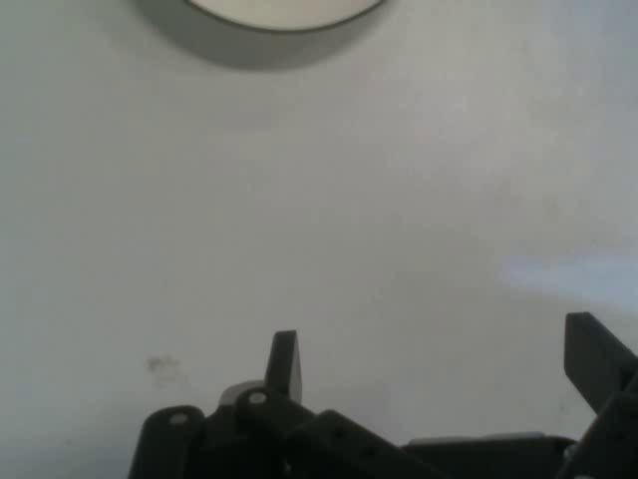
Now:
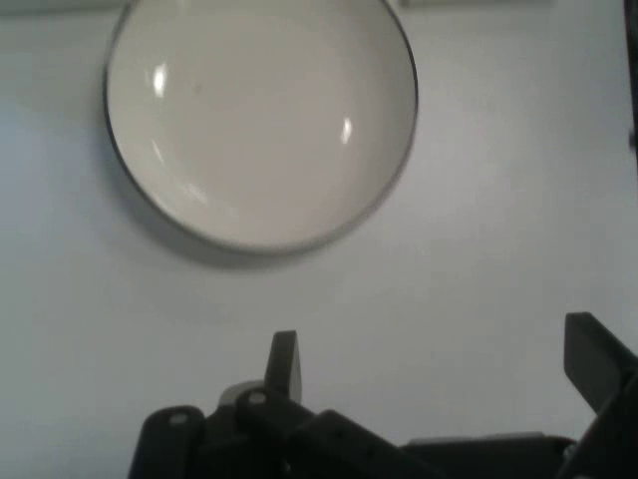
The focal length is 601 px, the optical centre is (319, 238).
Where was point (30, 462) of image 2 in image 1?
[42, 269]
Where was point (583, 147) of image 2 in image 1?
out of view
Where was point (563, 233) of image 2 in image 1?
[611, 34]
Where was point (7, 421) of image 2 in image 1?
[17, 227]
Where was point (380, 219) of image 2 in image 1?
[407, 18]
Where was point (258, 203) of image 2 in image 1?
out of view
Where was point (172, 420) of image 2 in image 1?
on the gripper
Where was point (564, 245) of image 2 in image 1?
[612, 48]
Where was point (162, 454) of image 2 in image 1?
on the gripper
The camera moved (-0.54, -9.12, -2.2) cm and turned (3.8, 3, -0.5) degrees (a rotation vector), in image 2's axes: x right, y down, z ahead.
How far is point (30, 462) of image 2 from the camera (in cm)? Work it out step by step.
In image 1: (42, 269)
Lens distortion: small
Without the rotation = (42, 269) rotated by (-3.8, -3, 0.5) degrees = (1, 308)
Shift in y = 308 - 462 = -154 px
Pixels from centre = 308 - 238 = 70 px
Depth = (focal length * move down - pixels from centre * move ahead) / shift = (601 * (-9.12) - 70 * (-2.2)) / (-154) = (-5481.12 - (-154)) / (-154) = -5327.12 / (-154) = 34.6 cm
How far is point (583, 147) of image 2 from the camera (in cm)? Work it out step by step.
In image 1: out of view, so can't triangulate
Depth by eye ≈ 40.3 cm
